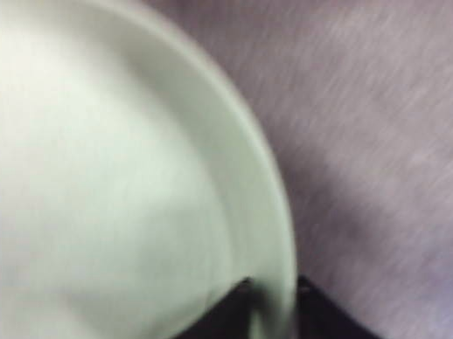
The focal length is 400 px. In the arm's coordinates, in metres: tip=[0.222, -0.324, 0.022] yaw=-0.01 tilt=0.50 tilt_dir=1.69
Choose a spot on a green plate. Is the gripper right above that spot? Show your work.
Green plate: pixel (138, 201)
Where the gripper would land: (274, 290)
Gap right in the image ≈ -0.051 m
Gap up in the image ≈ 0.032 m
Image right, in the arm's axes = (cos(yaw), sin(yaw)) = (cos(-0.01), sin(-0.01)) = (1.000, -0.010)
Image up, in the arm's axes = (-sin(yaw), cos(yaw)) = (0.010, 1.000)
Move = gap right × image right + gap up × image up = -0.051 × (1.000, -0.010) + 0.032 × (0.010, 1.000) = (-0.051, 0.033) m
Goal = tip + move = (0.222, -0.324) + (-0.051, 0.033) = (0.171, -0.291) m
Length of the move = √((-0.051)² + 0.033²) = 0.061 m
Lined up (within 0.02 m)? 0.061 ≥ 0.02, so no
